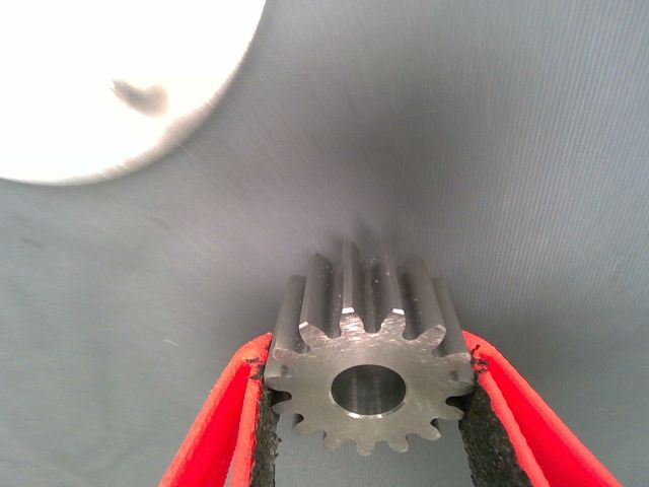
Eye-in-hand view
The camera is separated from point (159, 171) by 0.11 m.
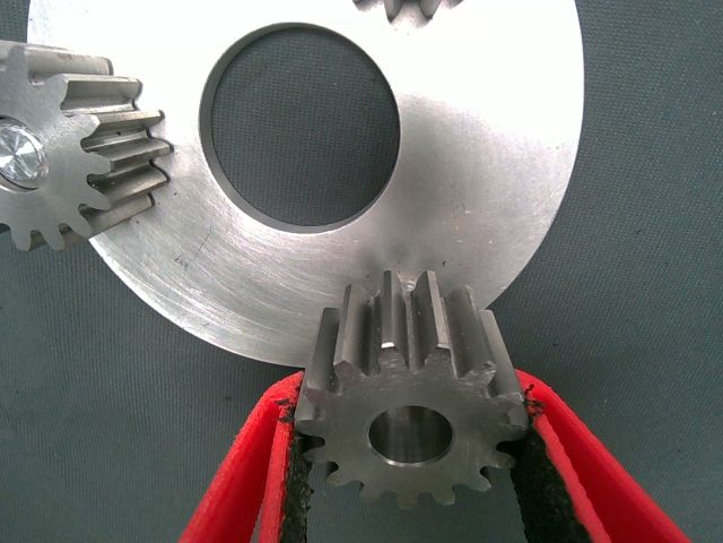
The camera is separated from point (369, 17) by 0.10 m.
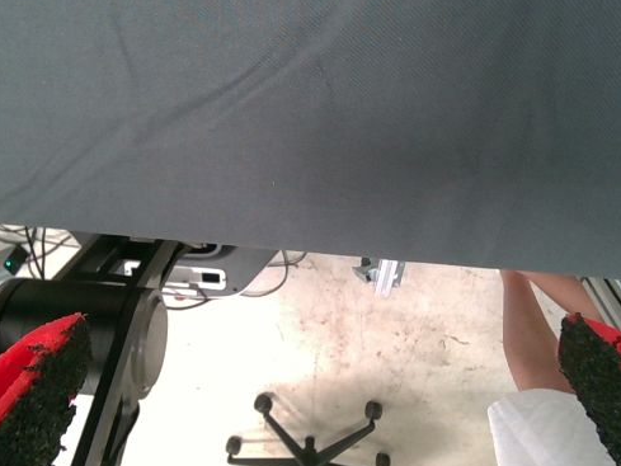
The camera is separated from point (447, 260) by 0.25 m.
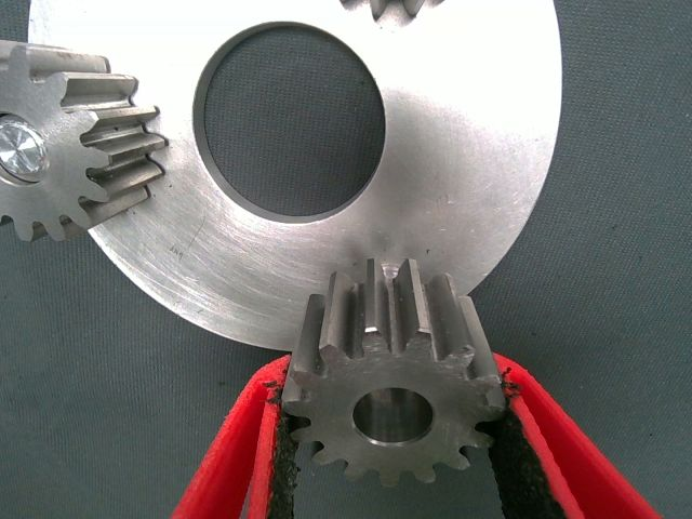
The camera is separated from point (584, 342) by 0.14 m.
